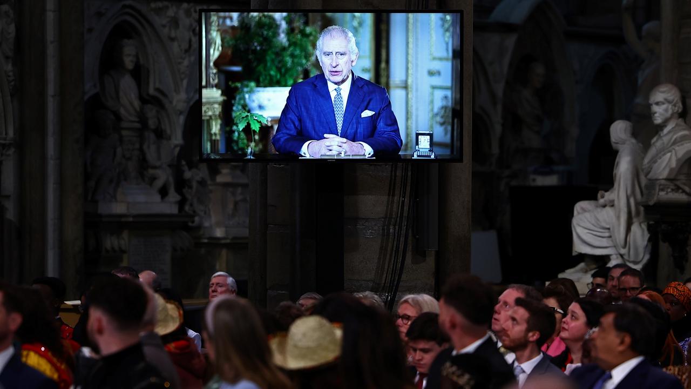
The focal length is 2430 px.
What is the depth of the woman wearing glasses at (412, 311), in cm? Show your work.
Endpoints: (399, 334), (438, 302)
Actual size ≈ 21.0 cm
Size in pixels = √((438 - 399)² + (334 - 302)²) = 50 px
Distance from the camera = focal length × actual size / size in pixels = 2430 × 21.0 / 50 = 1020.6 cm
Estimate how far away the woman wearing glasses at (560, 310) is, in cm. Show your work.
Endpoints: (555, 286), (557, 357)
Actual size ≈ 33.5 cm
Size in pixels = √((557 - 555)² + (357 - 286)²) = 71 px
Distance from the camera = focal length × actual size / size in pixels = 2430 × 33.5 / 71 = 1146.5 cm
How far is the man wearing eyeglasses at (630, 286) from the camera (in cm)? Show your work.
Endpoints: (629, 267), (629, 298)
Actual size ≈ 17.4 cm
Size in pixels = 298 - 267 = 31 px
Distance from the camera = focal length × actual size / size in pixels = 2430 × 17.4 / 31 = 1363.9 cm
